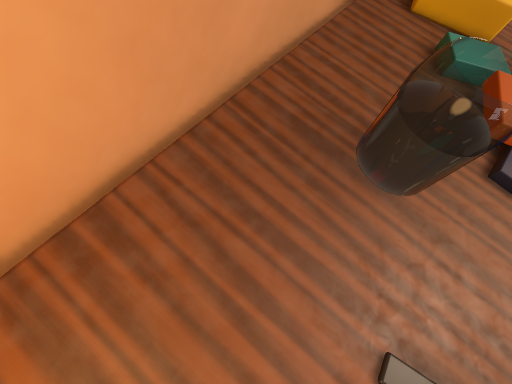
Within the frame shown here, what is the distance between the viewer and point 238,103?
0.635 meters

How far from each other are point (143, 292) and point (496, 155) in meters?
0.893

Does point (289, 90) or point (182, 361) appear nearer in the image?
point (182, 361)

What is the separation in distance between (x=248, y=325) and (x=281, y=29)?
758 mm

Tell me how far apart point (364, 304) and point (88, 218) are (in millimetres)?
504

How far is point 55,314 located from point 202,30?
0.534 metres

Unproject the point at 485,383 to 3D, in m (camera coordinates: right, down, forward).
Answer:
(0.382, 0.319, 0.444)

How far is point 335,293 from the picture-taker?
0.470 meters

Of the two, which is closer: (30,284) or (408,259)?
(30,284)

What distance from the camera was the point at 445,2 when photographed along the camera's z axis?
35.59 inches

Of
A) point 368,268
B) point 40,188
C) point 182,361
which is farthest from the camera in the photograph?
point 368,268

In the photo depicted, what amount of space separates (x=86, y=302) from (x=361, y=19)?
3.544 ft

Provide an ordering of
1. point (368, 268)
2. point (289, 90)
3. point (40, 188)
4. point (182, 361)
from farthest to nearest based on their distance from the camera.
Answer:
point (289, 90) → point (368, 268) → point (40, 188) → point (182, 361)

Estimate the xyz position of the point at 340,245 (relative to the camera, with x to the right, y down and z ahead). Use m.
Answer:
(0.163, 0.103, 0.513)

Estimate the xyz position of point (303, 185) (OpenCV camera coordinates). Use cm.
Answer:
(10.0, -1.4, 56.1)

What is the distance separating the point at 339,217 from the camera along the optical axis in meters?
0.540

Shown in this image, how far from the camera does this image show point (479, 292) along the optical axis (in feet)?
1.693

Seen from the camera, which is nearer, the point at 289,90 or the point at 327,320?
the point at 327,320

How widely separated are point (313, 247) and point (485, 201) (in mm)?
452

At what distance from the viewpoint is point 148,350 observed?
389 mm

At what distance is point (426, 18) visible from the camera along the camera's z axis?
0.964 metres

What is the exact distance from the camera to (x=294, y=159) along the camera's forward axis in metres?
0.587

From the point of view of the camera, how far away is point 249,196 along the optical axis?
52.9cm
